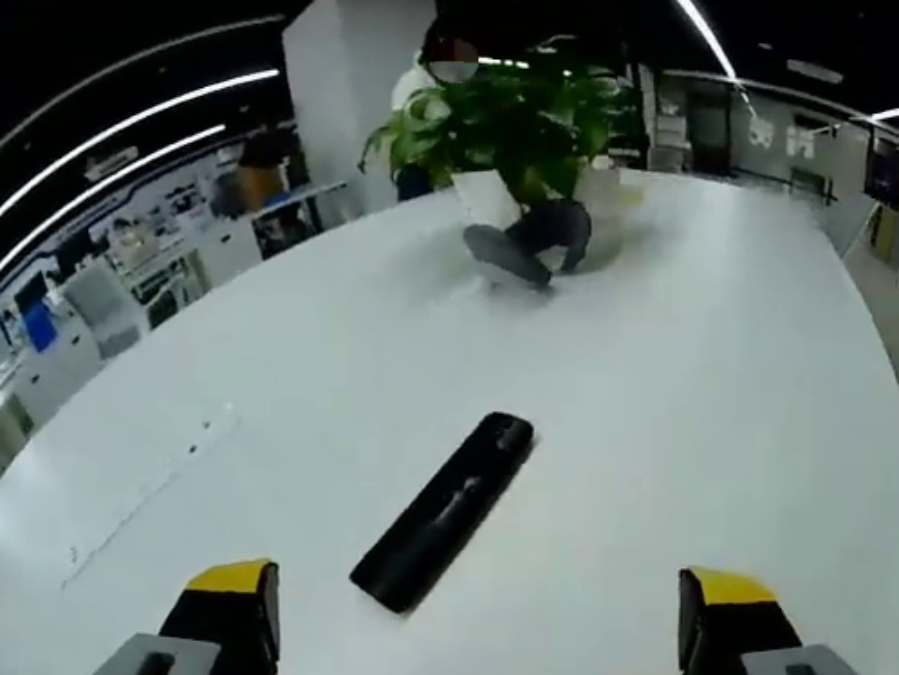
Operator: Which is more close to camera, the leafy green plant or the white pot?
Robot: the leafy green plant
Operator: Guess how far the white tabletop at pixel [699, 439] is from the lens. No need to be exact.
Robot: 10 in
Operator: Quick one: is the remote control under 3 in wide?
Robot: yep
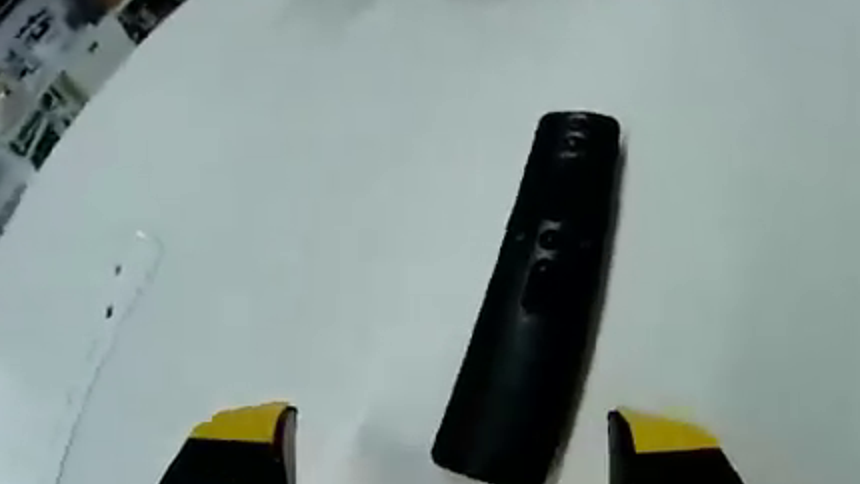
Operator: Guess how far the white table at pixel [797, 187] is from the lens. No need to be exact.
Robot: 6 in
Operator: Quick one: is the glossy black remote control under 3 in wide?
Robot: yep
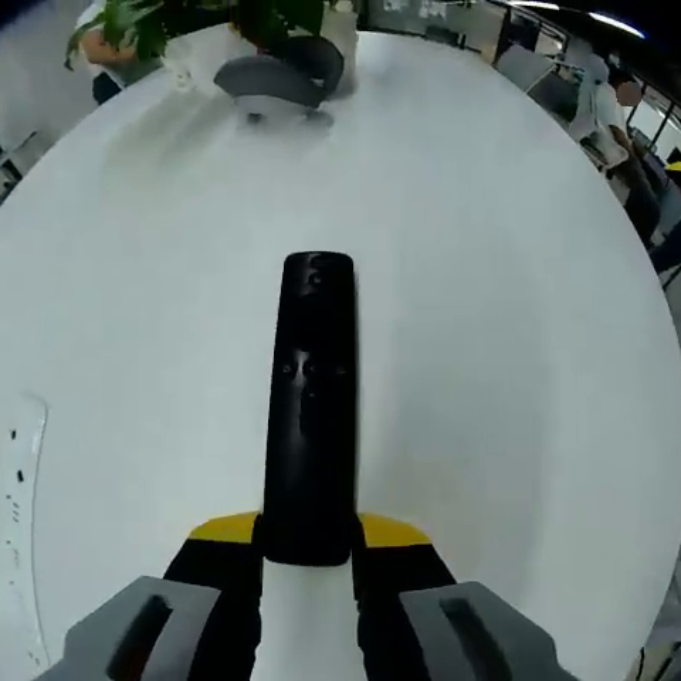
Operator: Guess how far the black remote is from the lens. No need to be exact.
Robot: 5 in
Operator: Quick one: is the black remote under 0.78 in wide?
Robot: nope
